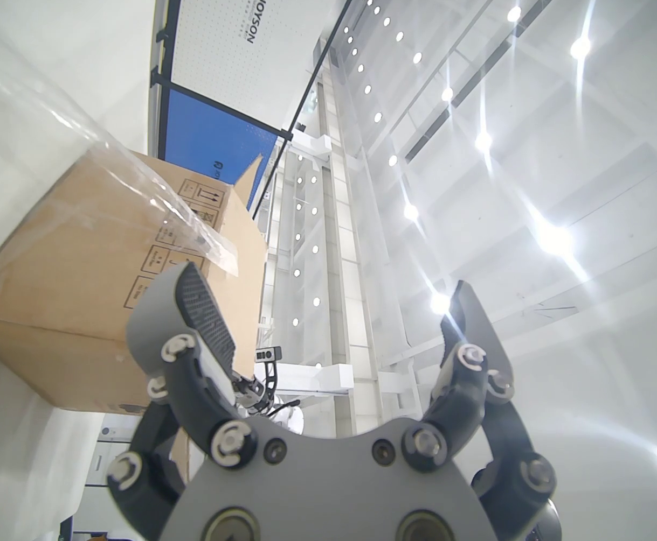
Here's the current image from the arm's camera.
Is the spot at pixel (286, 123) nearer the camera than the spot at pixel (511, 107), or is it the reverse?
The spot at pixel (286, 123) is closer to the camera.
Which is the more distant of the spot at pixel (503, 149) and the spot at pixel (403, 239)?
the spot at pixel (403, 239)
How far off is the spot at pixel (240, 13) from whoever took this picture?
It's roughly 1.6 m from the lens.
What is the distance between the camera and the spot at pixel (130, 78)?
Maybe 0.3 m.
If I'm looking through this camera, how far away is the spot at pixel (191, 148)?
The camera is 2.4 m from the spot at pixel (191, 148).
